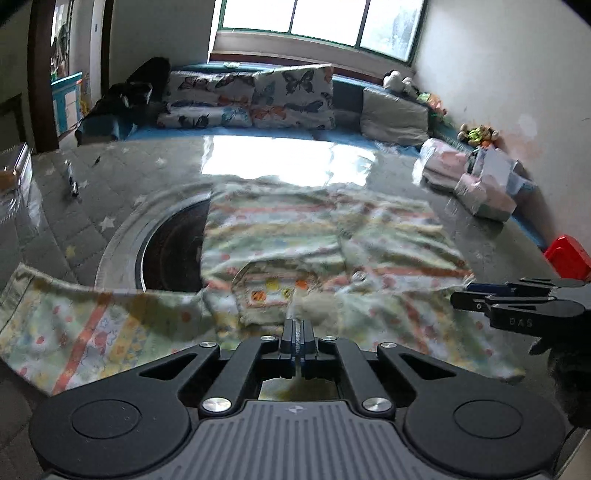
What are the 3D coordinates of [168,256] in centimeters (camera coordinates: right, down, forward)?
(-13.1, -0.3, 25.9)

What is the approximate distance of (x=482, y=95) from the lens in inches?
62.16

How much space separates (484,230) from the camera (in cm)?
42.6

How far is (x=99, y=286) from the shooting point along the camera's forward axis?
0.691 feet

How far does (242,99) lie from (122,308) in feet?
5.713

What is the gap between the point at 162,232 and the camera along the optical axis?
281 mm

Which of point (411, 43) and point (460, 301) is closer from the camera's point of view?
point (460, 301)

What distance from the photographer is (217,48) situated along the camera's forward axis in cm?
183.0

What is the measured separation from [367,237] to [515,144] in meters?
2.021

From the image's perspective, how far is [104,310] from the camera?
0.192 m

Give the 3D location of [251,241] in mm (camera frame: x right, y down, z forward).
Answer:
(-49, -19, 292)

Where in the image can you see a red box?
(569, 259)

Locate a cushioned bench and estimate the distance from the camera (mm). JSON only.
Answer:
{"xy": [259, 103], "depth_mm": 1590}

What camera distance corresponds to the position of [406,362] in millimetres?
86

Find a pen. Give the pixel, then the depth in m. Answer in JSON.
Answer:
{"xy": [72, 181], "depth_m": 0.309}

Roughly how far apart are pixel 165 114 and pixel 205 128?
299 mm

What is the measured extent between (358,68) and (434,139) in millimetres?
2281

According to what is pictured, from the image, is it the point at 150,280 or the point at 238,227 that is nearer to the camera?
the point at 150,280

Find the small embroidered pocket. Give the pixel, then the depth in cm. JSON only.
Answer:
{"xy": [273, 292], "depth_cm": 24.5}

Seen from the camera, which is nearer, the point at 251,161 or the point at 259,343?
the point at 259,343

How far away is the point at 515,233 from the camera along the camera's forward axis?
1.509ft
